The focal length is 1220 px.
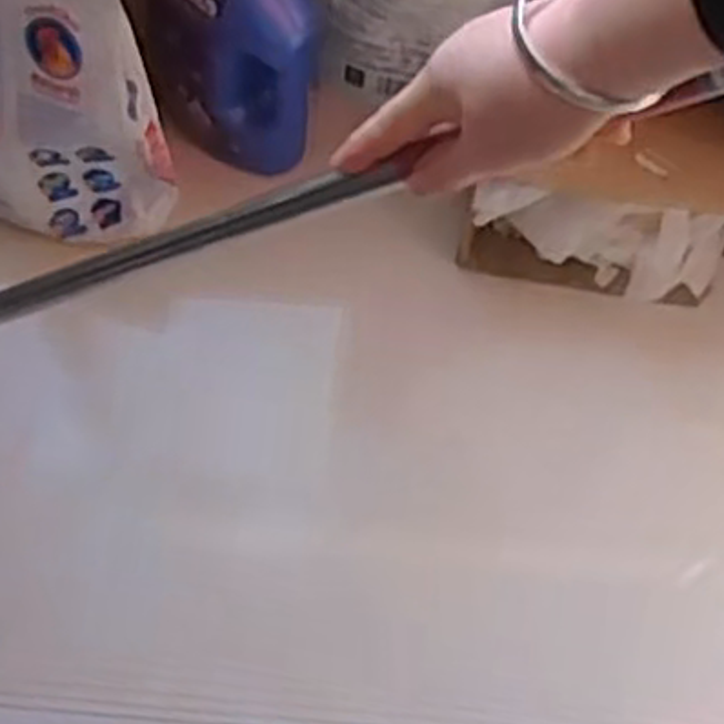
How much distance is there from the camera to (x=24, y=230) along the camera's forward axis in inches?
39.83

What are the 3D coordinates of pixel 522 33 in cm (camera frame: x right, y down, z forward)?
(5.9, -12.1, 44.8)

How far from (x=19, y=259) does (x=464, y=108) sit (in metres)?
0.642

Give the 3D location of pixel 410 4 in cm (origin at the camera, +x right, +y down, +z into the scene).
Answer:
(3.8, -28.0, 94.6)

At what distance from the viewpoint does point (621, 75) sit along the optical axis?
435 mm

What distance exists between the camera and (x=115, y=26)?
0.823 metres

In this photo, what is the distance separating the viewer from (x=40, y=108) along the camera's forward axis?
85.9 cm

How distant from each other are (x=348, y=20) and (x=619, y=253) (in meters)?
0.286

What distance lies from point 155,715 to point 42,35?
1.605 feet

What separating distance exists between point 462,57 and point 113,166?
54.4 cm

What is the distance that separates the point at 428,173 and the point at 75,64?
1.366 feet

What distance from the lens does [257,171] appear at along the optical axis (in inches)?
41.29

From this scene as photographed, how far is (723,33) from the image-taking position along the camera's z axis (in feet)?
1.300

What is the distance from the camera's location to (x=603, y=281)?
100.2 cm

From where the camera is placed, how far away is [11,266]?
3.343ft

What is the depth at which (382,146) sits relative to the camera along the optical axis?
521 mm

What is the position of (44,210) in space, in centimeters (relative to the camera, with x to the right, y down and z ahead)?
(-25.9, -12.4, 97.6)

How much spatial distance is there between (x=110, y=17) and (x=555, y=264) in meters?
0.403
